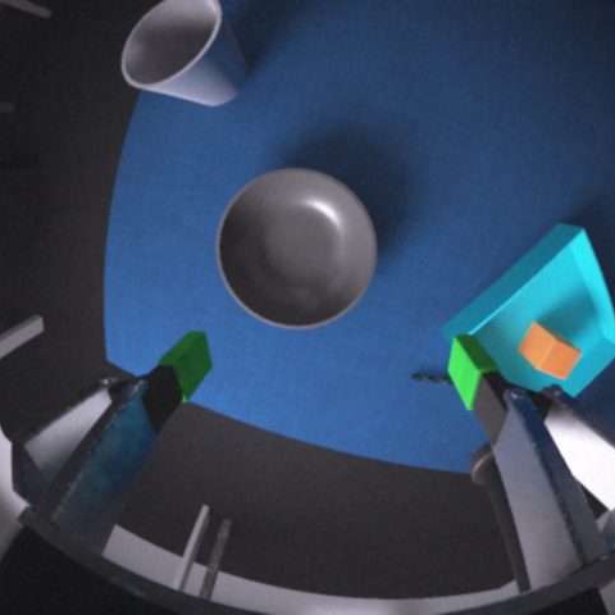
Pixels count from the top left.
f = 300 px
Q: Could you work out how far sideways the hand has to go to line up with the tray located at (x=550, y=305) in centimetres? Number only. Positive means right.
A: 21.8
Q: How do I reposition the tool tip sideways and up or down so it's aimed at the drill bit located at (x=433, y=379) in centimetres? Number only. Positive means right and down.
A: [9.4, 10.9]
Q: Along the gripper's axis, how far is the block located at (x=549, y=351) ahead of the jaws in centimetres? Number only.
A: 9.8
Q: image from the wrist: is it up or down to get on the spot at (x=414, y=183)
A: up
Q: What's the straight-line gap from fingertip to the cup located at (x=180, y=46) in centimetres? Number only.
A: 26.4
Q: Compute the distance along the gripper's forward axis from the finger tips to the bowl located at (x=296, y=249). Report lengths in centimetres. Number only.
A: 14.1
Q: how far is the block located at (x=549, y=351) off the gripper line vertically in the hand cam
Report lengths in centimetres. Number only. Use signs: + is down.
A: 5.9
